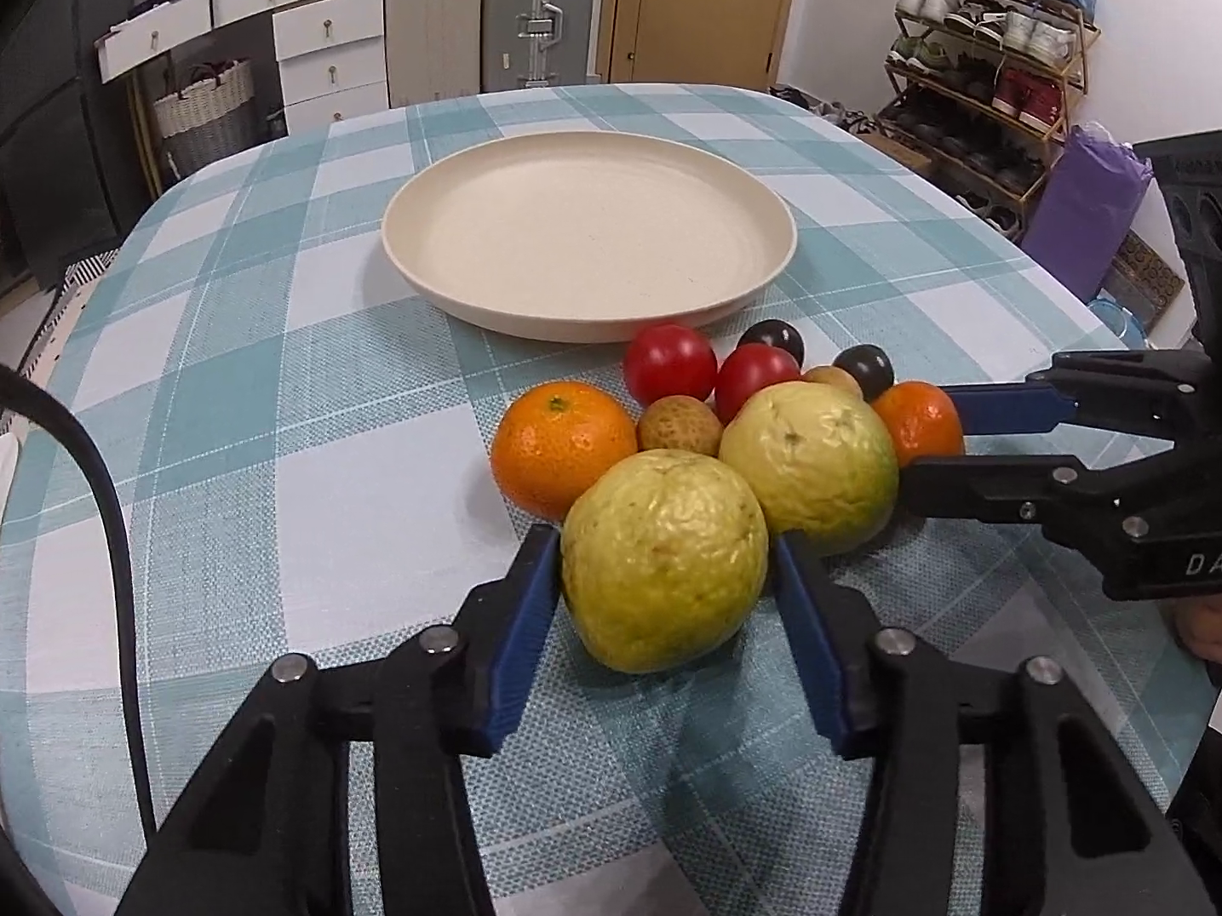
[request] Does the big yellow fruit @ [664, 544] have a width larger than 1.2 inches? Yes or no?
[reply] Yes
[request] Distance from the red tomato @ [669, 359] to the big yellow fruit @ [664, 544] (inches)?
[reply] 3.6 inches
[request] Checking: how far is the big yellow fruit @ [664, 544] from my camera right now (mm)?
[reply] 99 millimeters
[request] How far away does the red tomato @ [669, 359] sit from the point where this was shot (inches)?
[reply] 7.1 inches
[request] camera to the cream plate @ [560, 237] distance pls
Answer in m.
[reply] 0.282 meters
